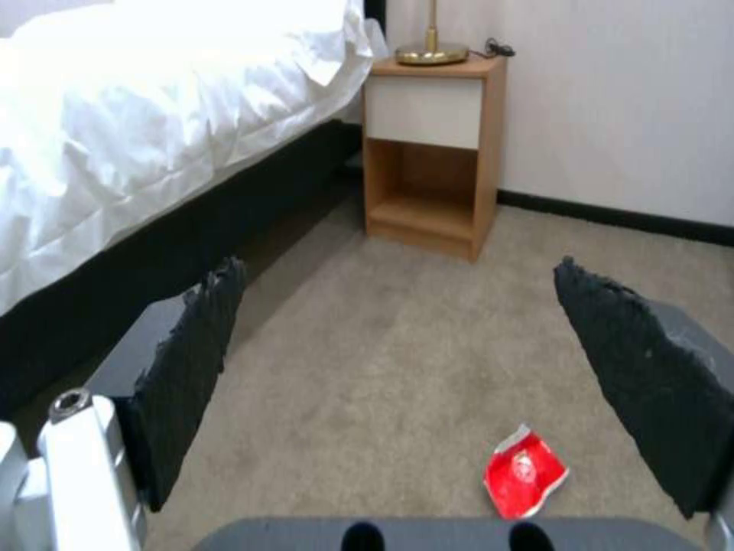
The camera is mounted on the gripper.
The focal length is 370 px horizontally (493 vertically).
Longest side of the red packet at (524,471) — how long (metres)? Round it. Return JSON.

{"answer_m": 0.14}

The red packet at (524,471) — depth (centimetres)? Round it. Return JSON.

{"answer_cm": 64}

